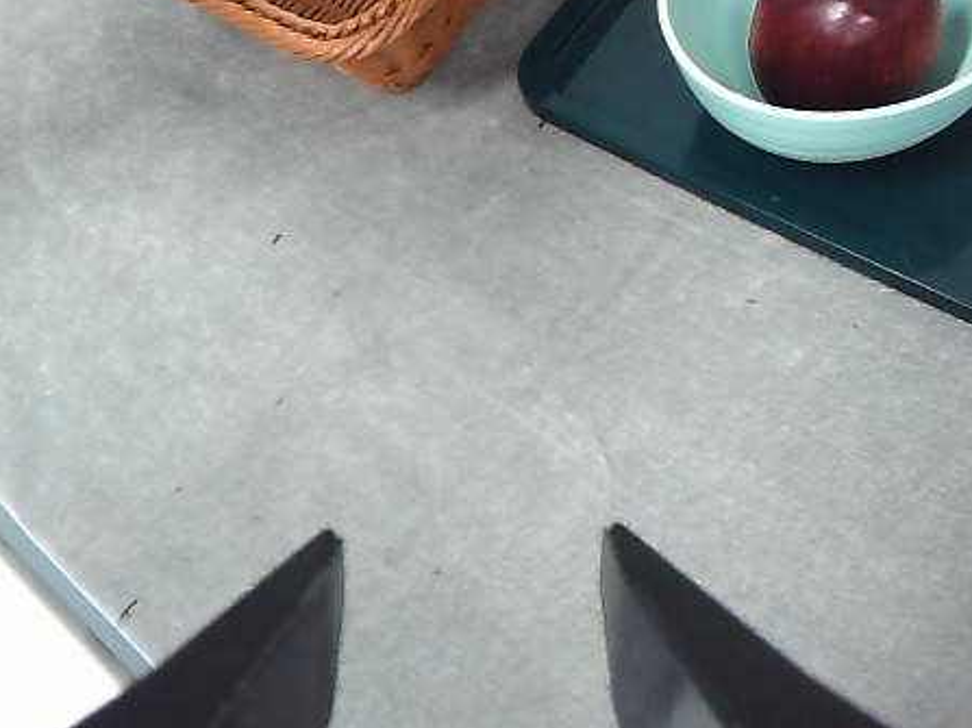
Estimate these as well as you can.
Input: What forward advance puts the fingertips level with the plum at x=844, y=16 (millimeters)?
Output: 228 millimeters
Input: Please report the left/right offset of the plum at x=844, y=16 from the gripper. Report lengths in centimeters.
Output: 12.1 centimeters to the right
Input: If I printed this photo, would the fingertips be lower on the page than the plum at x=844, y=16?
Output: yes
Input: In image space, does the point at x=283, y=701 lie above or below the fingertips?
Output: below
